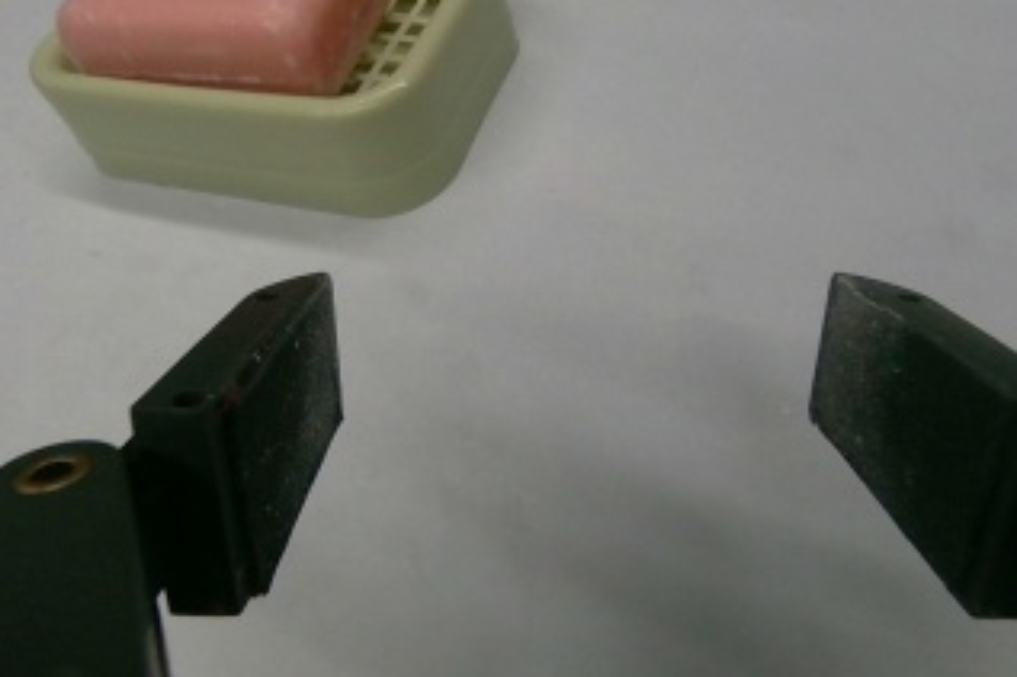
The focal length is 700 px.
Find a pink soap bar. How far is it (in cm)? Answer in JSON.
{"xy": [229, 1], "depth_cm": 16.8}
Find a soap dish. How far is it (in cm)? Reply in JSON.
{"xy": [360, 152], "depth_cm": 16.5}
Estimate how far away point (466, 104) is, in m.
0.184
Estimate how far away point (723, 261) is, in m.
0.157
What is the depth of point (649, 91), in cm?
19.2
